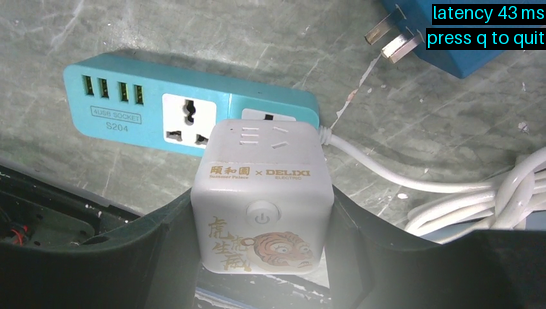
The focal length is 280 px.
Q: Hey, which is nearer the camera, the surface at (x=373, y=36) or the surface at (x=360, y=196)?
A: The surface at (x=373, y=36)
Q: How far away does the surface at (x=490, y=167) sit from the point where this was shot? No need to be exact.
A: 8 inches
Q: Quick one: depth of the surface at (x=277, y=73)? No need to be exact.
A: 7 inches
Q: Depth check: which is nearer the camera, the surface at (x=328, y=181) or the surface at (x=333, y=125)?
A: The surface at (x=328, y=181)
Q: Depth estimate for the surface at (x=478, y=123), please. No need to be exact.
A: 8 inches
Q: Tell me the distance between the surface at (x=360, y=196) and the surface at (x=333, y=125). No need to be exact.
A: 3 inches
